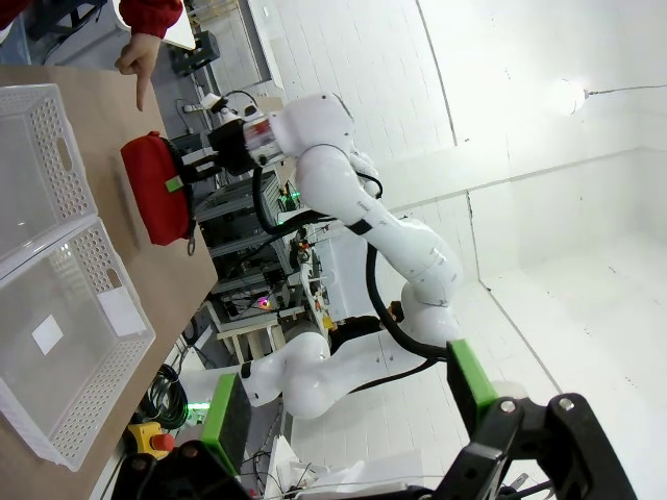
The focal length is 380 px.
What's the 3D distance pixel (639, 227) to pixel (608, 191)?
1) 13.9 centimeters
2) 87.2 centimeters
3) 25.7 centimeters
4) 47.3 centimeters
2)

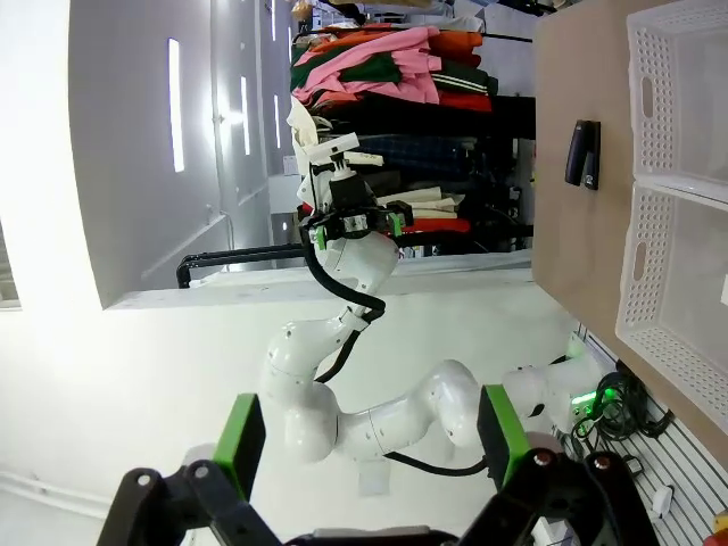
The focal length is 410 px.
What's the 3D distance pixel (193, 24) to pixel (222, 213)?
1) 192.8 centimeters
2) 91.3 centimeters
1)

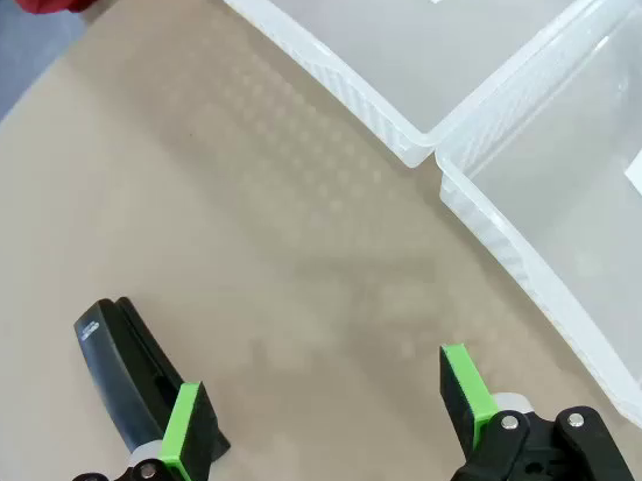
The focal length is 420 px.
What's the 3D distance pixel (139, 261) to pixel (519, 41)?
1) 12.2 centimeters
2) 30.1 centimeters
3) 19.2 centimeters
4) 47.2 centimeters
2)

